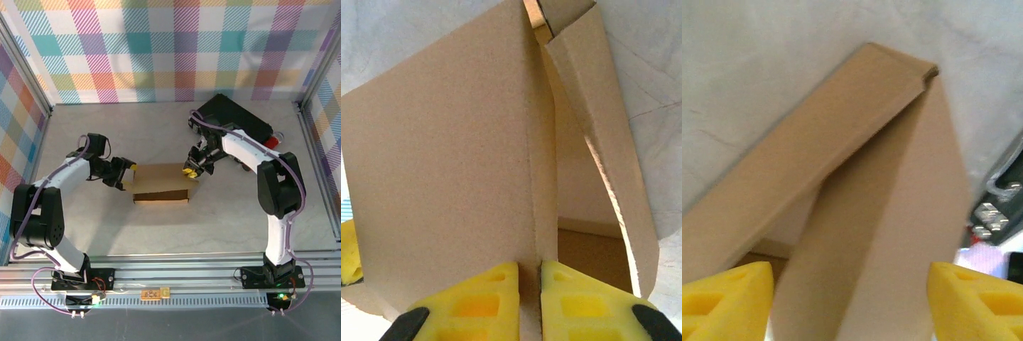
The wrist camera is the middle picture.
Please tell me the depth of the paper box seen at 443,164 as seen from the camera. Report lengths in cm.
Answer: It's 11.3 cm away.
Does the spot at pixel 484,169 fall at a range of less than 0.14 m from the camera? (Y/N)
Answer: Y
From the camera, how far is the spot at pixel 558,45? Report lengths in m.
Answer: About 0.087 m.
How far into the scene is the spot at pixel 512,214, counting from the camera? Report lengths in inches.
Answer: The spot at pixel 512,214 sits about 3.6 in away.
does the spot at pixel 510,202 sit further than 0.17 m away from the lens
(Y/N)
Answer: N
